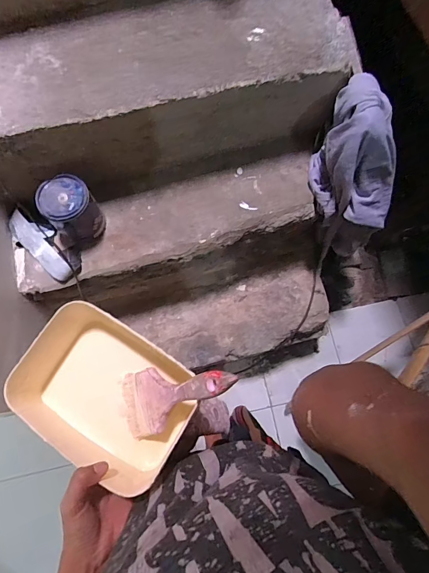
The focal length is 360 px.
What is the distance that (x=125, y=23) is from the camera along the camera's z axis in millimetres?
734

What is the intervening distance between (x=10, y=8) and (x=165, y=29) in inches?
12.36

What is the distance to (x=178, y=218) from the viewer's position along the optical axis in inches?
35.92

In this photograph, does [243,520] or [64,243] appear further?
[64,243]

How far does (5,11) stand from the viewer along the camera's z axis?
2.378ft

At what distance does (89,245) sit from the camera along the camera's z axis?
34.25 inches

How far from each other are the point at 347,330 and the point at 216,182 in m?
0.938

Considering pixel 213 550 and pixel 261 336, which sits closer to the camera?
pixel 213 550

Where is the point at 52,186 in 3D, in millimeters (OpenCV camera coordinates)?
(-346, -213, 774)

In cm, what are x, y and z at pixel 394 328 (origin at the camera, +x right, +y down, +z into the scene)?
(71.9, 16.8, 144.5)

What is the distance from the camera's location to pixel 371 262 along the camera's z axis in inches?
56.49

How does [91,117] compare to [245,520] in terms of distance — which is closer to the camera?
[245,520]

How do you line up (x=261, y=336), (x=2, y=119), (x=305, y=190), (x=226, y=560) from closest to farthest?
(x=226, y=560), (x=2, y=119), (x=305, y=190), (x=261, y=336)

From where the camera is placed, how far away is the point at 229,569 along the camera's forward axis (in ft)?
0.699

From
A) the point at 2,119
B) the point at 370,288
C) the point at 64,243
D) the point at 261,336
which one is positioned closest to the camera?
the point at 2,119

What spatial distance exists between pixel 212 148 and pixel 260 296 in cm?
49.1

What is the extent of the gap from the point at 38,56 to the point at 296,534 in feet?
2.853

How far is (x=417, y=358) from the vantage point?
2.293 feet

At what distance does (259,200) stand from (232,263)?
0.935ft

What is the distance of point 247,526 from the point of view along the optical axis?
231 millimetres

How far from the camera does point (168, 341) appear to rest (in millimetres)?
1150

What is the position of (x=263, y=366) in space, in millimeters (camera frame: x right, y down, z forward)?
(190, 307, 1398)

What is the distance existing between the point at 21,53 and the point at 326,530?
0.897 m
